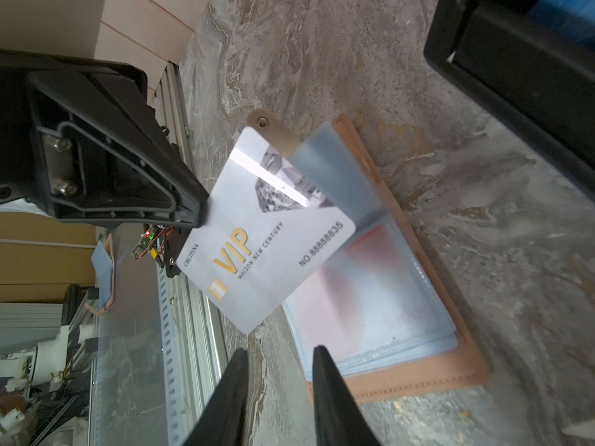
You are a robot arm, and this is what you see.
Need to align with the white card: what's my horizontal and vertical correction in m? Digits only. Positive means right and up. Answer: [-0.004, +0.040]
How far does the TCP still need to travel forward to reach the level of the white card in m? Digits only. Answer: 0.025
